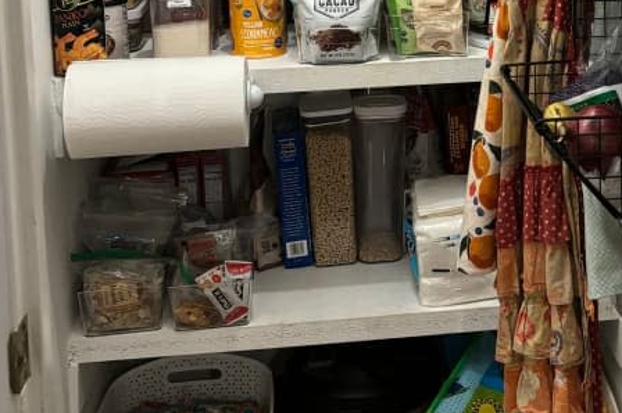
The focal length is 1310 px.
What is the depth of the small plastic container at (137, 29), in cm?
224.0
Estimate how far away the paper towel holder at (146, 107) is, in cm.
201.6
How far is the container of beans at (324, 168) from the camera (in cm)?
240.2
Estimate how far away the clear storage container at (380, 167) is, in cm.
244.3
